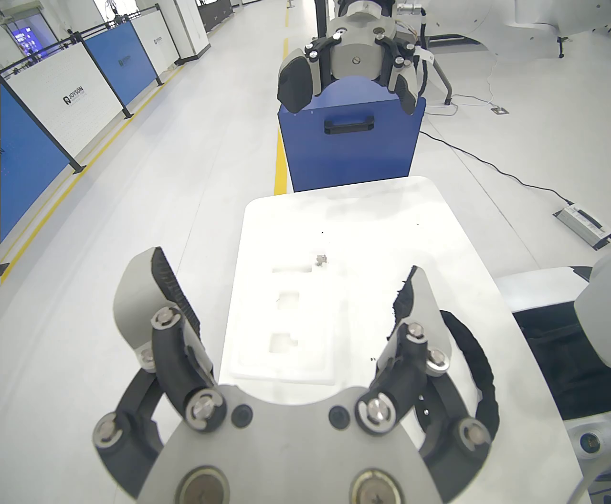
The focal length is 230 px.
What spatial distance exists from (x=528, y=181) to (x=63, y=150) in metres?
4.49

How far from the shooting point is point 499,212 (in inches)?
51.63

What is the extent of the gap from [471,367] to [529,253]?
1.21 m

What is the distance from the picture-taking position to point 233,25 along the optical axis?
19.047 ft

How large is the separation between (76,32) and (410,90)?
4706 millimetres

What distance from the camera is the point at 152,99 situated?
374.5cm

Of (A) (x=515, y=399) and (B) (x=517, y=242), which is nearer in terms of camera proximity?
(A) (x=515, y=399)

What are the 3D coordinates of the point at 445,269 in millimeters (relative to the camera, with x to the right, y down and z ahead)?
(351, 31, 516)

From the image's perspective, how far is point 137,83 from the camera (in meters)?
3.65

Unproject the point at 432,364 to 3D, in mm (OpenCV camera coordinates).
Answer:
(48, 38, 77)

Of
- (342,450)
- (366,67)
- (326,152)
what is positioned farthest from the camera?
(326,152)

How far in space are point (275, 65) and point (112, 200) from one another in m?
3.22

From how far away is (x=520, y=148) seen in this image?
63.12 inches

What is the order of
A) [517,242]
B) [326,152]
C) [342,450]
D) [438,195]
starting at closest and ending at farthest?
1. [342,450]
2. [438,195]
3. [326,152]
4. [517,242]

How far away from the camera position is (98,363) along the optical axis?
1154 mm

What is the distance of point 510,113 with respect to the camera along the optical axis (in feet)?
6.13

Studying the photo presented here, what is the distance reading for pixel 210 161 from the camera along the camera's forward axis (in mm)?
2171

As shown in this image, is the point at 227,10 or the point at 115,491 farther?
the point at 227,10

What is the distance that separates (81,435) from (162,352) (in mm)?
1516

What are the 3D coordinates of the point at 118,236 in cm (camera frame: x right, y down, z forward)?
(-137.4, -15.5, 175.7)

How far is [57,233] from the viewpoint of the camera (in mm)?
1951

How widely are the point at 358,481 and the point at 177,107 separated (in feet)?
14.01

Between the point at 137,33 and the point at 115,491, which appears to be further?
the point at 137,33
